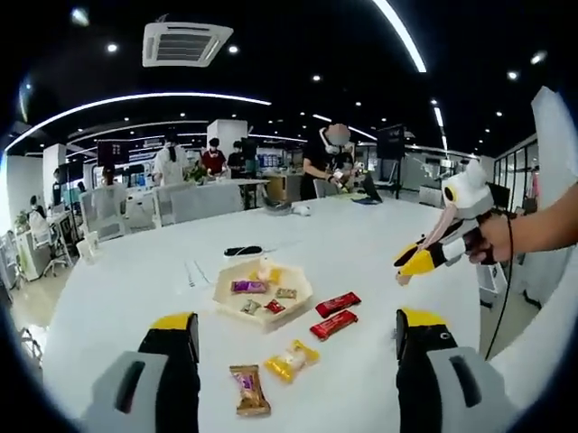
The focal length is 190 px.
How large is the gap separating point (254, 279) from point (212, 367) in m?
0.243

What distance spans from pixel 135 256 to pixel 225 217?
21.31 inches

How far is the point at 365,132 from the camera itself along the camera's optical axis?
528.9 centimetres

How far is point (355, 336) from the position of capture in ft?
0.919

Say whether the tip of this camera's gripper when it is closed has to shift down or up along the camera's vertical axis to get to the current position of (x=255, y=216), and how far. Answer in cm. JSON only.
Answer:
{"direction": "up", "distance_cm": 9.2}

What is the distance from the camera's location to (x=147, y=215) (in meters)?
1.903

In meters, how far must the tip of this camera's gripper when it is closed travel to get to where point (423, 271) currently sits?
0.187

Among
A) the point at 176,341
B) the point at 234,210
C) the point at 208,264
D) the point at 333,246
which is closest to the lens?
the point at 176,341

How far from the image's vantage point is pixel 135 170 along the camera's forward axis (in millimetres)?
4303

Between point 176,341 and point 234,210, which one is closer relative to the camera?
point 176,341

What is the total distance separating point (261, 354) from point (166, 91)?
4.215 meters

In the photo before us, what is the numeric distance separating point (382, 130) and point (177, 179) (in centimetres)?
255.0

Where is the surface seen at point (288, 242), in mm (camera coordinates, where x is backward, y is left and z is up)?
(-687, 20, -66)

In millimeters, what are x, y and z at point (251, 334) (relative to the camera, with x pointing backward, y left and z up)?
(-287, 74, -192)

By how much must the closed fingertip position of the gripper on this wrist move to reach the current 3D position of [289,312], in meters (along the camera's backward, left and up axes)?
(-0.207, 0.006, -0.116)

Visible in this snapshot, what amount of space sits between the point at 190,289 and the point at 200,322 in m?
0.121

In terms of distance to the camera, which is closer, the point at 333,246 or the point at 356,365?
the point at 356,365

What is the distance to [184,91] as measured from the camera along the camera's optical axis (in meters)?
2.623

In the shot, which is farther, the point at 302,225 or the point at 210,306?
the point at 302,225

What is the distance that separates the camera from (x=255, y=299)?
0.369m

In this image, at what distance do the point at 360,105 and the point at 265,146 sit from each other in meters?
3.197

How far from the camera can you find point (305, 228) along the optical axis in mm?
836

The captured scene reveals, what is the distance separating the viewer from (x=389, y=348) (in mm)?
240

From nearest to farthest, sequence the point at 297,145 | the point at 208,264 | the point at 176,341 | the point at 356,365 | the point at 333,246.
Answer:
the point at 176,341, the point at 356,365, the point at 208,264, the point at 333,246, the point at 297,145

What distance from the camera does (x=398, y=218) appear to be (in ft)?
3.296

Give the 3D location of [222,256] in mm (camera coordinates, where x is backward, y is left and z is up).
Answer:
(-565, 224, -103)

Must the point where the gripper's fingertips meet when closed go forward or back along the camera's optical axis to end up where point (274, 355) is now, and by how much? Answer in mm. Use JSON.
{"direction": "forward", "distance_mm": 120}
